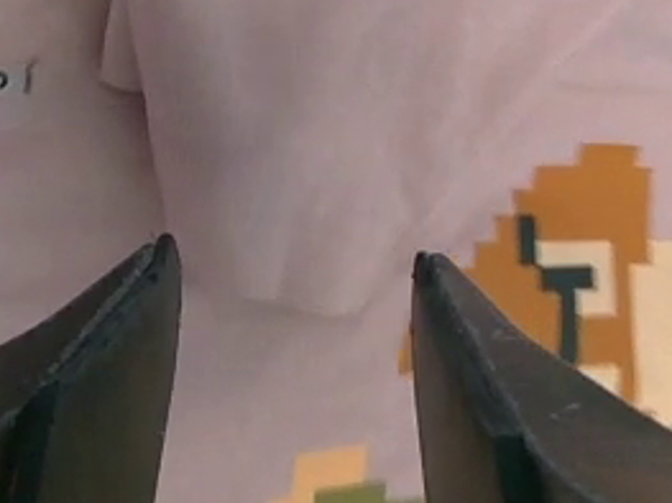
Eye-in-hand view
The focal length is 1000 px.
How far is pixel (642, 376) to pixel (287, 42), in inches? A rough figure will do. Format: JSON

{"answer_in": 6}

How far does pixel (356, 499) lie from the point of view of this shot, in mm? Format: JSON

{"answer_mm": 283}

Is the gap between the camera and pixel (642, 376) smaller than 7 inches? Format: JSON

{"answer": false}

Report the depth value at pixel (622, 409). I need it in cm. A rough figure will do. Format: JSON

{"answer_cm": 9}

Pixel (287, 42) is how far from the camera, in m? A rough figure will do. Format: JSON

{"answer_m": 0.23}

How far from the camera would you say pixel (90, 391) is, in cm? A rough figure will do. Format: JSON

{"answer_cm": 10}

